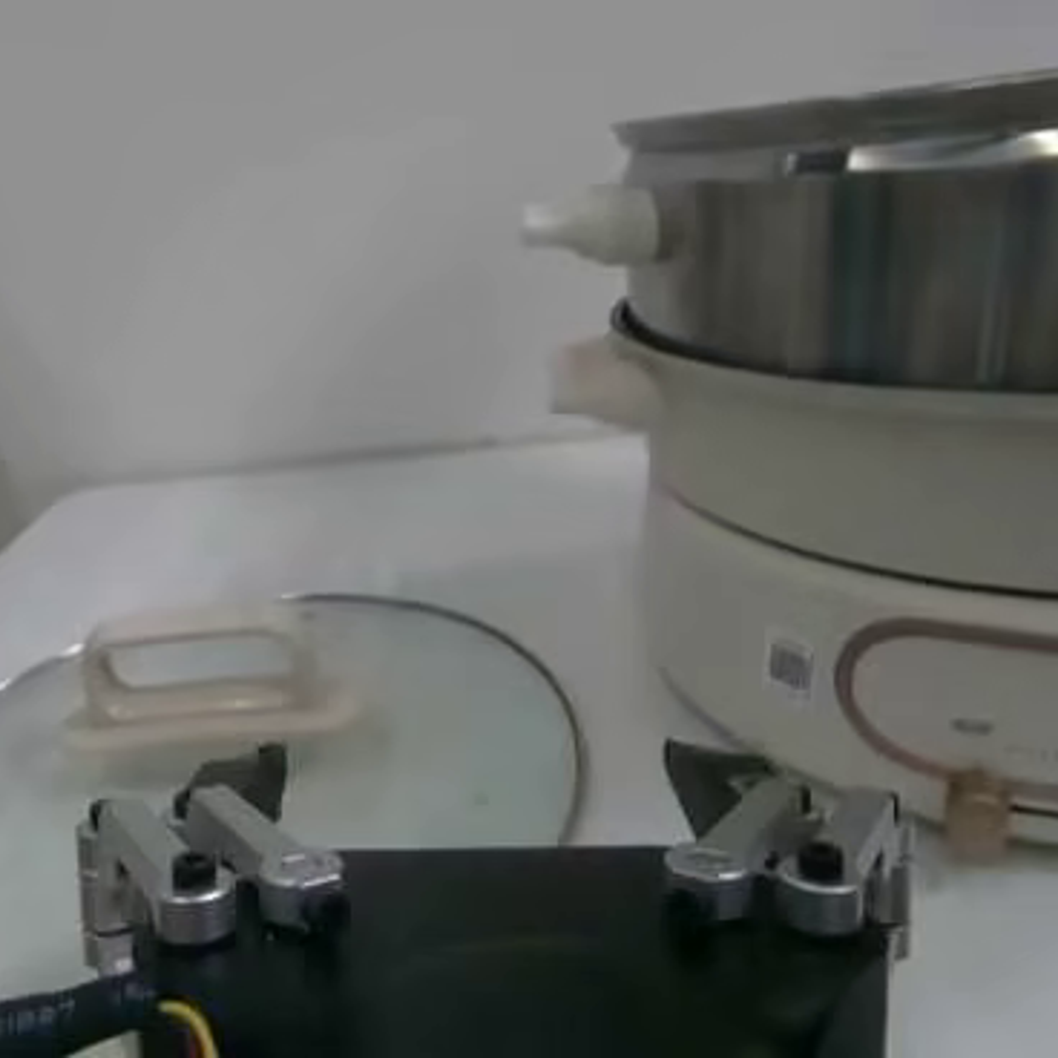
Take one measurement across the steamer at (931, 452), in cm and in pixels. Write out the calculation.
Actual size ≈ 20.6 cm
Endpoints: (931, 87), (931, 817)
Size in pixels = 817 - 87 = 730 px
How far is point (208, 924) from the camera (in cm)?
15.1
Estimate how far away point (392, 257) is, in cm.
67.7
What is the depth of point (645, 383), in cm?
34.0
